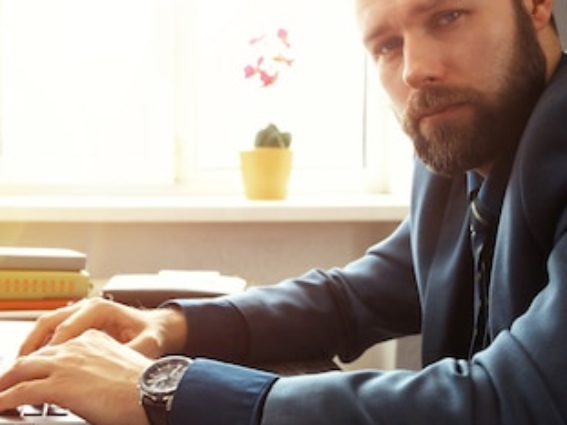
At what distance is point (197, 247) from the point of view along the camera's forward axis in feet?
8.52

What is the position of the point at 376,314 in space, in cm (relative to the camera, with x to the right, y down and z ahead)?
(14, 15, 157)

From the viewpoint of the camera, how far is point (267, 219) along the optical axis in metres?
2.53

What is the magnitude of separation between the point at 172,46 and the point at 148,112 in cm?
18

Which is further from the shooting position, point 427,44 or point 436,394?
point 427,44

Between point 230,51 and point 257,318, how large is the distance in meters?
1.56

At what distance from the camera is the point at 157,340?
1.27 metres

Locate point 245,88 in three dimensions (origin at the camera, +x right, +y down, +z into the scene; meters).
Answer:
(-0.10, -0.33, 2.83)

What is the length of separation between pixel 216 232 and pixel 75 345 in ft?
5.27

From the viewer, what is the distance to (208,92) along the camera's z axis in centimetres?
283

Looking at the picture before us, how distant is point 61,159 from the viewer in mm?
2787

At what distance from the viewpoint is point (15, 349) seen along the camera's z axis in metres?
1.38

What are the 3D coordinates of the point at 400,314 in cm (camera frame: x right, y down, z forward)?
(17, 15, 160)

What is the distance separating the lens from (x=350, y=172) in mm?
2906

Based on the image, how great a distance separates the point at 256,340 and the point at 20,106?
161 cm

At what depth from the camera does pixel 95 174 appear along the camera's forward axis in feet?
9.18

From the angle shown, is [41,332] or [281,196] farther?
[281,196]

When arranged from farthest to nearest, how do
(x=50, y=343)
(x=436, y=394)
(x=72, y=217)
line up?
(x=72, y=217)
(x=50, y=343)
(x=436, y=394)

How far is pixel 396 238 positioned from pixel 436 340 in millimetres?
315

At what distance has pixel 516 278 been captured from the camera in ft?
3.50

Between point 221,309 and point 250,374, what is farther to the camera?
point 221,309

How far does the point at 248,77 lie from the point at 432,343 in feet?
4.70

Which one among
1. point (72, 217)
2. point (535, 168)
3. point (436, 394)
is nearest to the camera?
point (436, 394)
